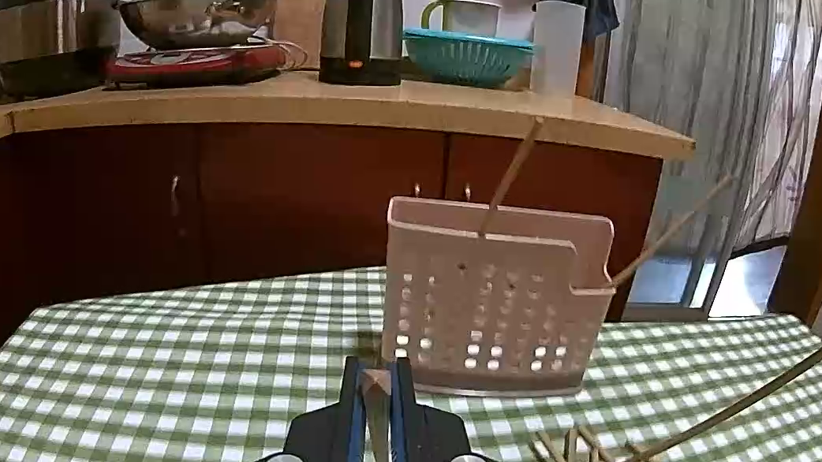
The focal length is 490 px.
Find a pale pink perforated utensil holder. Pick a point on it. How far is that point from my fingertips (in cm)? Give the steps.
Where the fingertips would meet: at (377, 380), depth ~ 13.1 cm
Pale pink perforated utensil holder: at (503, 311), depth ~ 35.5 cm
Forward = object depth - fingertip depth = 35.5 - 13.1 = 22.4 cm
Right of the fingertips ~ 9.5 cm
Down from the fingertips ~ 0.9 cm
Distance = sqrt(forward**2 + right**2 + down**2) = sqrt(22.4**2 + 9.5**2 + 0.9**2) = 24.3 cm
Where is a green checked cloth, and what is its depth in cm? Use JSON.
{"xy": [157, 393], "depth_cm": 36.1}
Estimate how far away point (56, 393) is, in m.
0.338
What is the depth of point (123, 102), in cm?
62.2
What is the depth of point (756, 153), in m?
1.327
